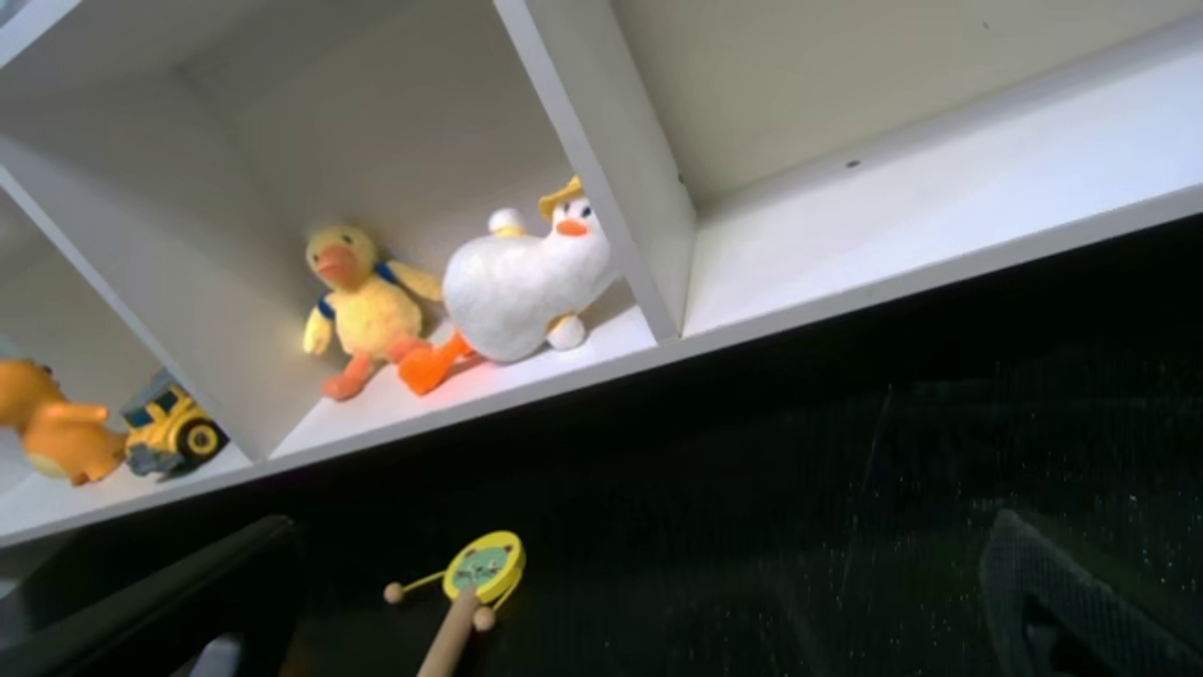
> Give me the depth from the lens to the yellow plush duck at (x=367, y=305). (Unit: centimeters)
46.8 cm
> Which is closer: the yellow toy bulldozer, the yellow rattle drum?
the yellow rattle drum
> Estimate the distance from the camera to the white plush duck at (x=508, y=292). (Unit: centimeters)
35.0 cm
